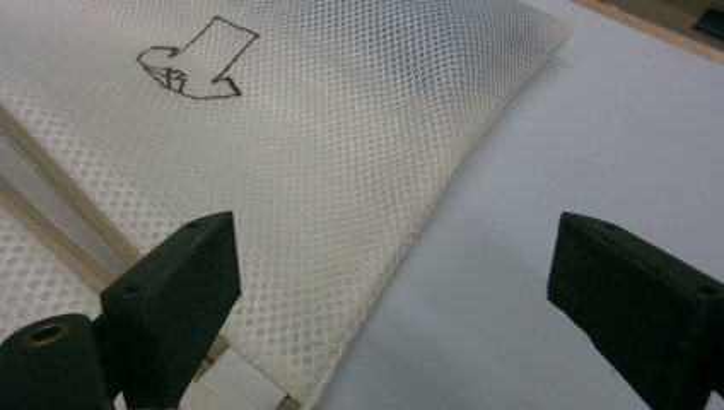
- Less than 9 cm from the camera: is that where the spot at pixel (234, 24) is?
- nope
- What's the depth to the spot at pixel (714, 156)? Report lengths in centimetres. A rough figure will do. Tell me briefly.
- The depth of the spot at pixel (714, 156) is 23 cm.
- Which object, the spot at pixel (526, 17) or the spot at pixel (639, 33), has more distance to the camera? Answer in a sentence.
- Given the spot at pixel (526, 17) and the spot at pixel (639, 33), the farther one from the lens is the spot at pixel (639, 33).
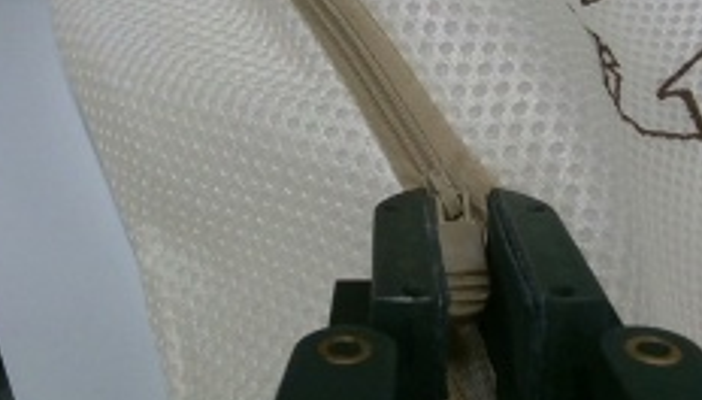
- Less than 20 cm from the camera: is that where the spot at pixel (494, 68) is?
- yep
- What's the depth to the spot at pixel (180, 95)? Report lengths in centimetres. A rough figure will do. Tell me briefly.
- The depth of the spot at pixel (180, 95) is 16 cm.
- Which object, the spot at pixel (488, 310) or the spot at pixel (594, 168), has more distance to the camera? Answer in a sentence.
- Given the spot at pixel (488, 310) and the spot at pixel (594, 168), the farther one from the lens is the spot at pixel (594, 168).
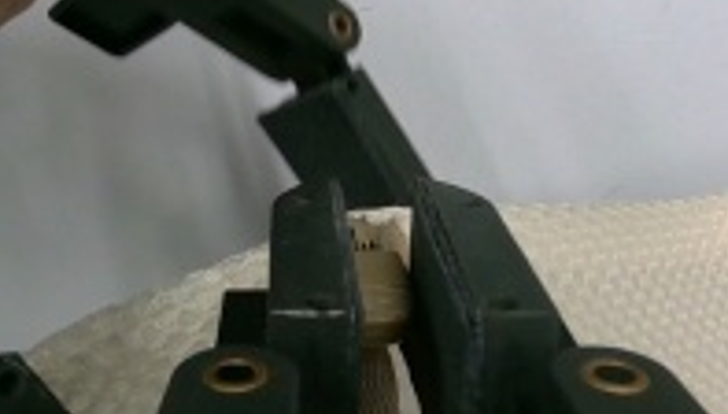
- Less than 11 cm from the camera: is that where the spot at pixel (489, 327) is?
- yep
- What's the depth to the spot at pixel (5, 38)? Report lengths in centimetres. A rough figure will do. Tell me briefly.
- The depth of the spot at pixel (5, 38) is 21 cm.
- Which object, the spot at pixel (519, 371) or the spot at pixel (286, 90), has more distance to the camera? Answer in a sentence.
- Given the spot at pixel (519, 371) and the spot at pixel (286, 90), the farther one from the lens is the spot at pixel (286, 90).
